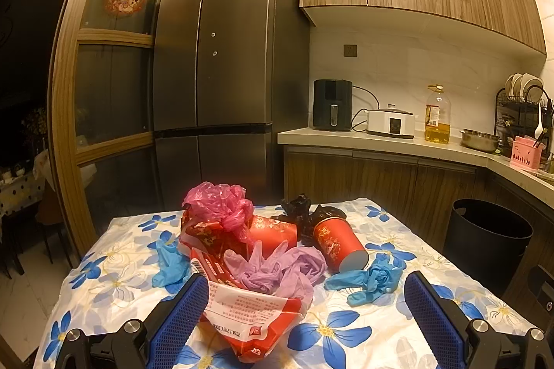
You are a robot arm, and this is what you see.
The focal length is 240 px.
Would you say the red paper cup at (333, 233) is wider than 9 cm? True or false?
=> false
Which lies at the greater depth: the fridge or the pink plastic bag at (223, 203)? Reply in plain English.
=> Between the pink plastic bag at (223, 203) and the fridge, the one that lies farther from the camera is the fridge.
